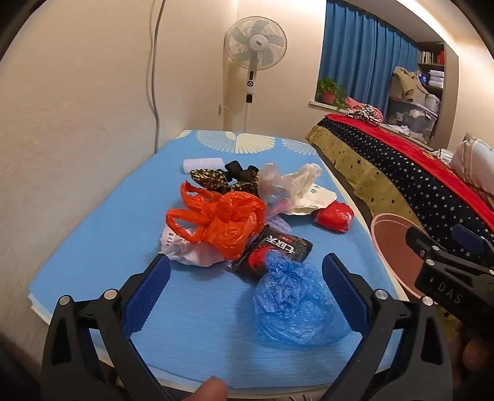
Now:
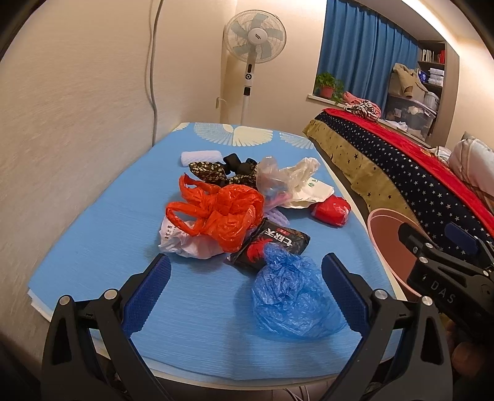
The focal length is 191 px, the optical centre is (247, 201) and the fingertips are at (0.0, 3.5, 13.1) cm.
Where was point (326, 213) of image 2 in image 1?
[329, 219]
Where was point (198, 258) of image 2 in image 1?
[199, 266]
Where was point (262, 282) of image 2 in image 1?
[264, 290]
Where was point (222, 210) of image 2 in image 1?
[223, 217]
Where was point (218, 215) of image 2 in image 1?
[219, 222]
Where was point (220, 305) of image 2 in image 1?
[220, 312]
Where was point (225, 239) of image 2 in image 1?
[225, 246]
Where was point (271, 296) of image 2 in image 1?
[272, 304]
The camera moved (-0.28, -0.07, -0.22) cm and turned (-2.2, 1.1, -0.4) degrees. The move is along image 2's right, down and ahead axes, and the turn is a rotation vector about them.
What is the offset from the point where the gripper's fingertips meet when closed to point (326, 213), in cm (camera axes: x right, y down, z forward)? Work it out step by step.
Match in image 1: (329, 219)
Lens distortion: small
Without the rotation = (329, 219) rotated by (2.2, -1.1, 0.4) degrees = (324, 212)
Parallax in x = 324 - 326 = -2 px, too small to triangulate
Depth by eye ≈ 28.3 cm
Right of the camera ≈ 12.6 cm
Down from the camera ≈ 1.9 cm
Offset = (right, down, depth) - fingertips = (12.6, 1.9, 28.3) - (0.0, 3.5, 13.1) = (12.6, -1.6, 15.2) cm
Between the fingers? no
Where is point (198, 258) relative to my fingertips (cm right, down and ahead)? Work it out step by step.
Match in image 1: (199, 266)
Lens distortion: small
Without the rotation = (199, 266) rotated by (2.2, -1.1, 0.4) degrees = (195, 258)
Parallax in x = 195 - 198 = -3 px, too small to triangulate
Depth by eye ≈ 19.4 cm
Right of the camera ≈ -5.2 cm
Down from the camera ≈ 6.2 cm
Offset = (right, down, depth) - fingertips = (-5.2, 6.2, 19.4) - (0.0, 3.5, 13.1) = (-5.2, 2.7, 6.3) cm
Between the fingers? no
